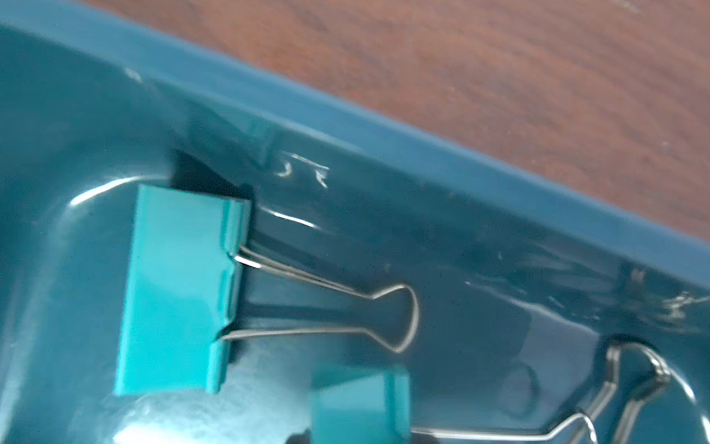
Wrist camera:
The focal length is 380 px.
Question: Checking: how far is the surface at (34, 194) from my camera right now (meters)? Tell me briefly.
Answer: Relative to the camera, the surface at (34, 194) sits at a depth of 0.099 meters.

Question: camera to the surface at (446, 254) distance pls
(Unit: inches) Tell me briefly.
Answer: The distance from the camera to the surface at (446, 254) is 4.5 inches.

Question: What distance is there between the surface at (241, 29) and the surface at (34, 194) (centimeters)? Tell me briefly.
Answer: Measured in 3D, the distance from the surface at (241, 29) to the surface at (34, 194) is 7.4 centimeters.

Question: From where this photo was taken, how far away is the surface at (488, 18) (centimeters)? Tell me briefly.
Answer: From the viewpoint of this photo, the surface at (488, 18) is 12.8 centimeters away.

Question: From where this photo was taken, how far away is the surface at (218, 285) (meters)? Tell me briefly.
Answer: The surface at (218, 285) appears at a camera distance of 0.104 meters.

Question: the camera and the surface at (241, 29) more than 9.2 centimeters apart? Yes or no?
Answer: Yes.

